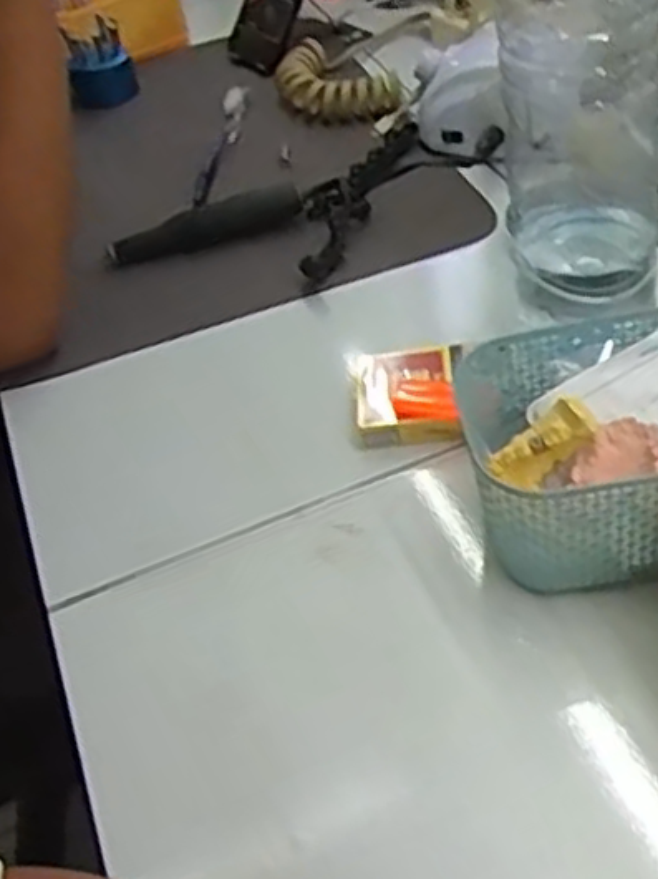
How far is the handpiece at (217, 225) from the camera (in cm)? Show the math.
Opposite edges: (108, 251), (303, 200)
Physical span ≈ 15.1 cm
Span in pixels = √((303 - 108)² + (251 - 200)²) = 202 px
Focal length ≈ 1050 px
Depth = focal length · physical span / span in pixels = 1050 · 15.1 / 202 = 78.5 cm
